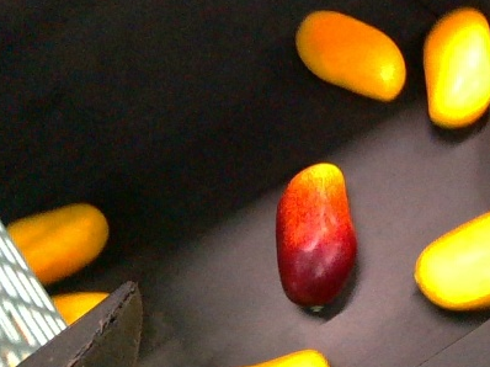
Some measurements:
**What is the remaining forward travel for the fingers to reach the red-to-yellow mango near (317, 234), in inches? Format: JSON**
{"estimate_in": 8.8}

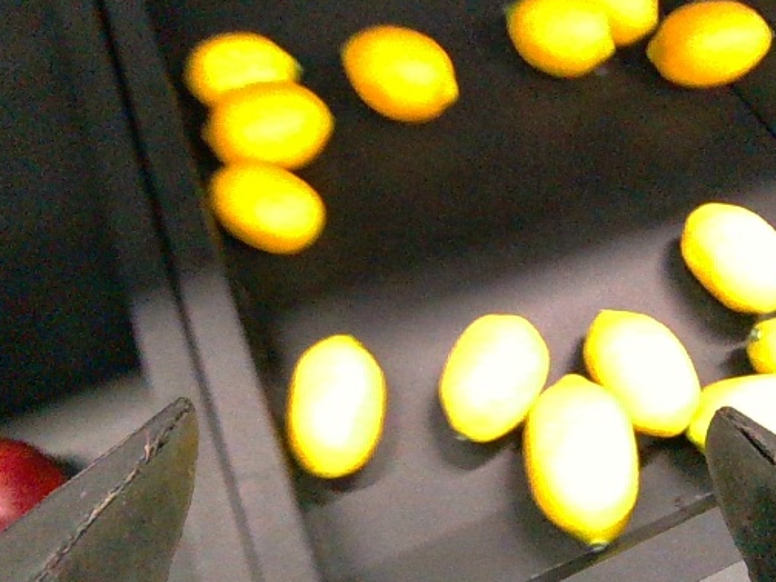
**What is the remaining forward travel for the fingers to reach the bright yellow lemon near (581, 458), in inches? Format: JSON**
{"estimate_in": 5.8}

